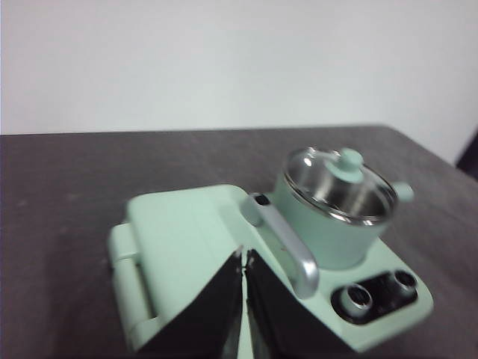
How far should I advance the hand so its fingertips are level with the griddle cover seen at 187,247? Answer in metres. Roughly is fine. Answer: 0.22 metres
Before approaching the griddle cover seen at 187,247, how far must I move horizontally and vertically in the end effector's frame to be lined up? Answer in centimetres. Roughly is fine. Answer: left: 6 centimetres, then down: 13 centimetres
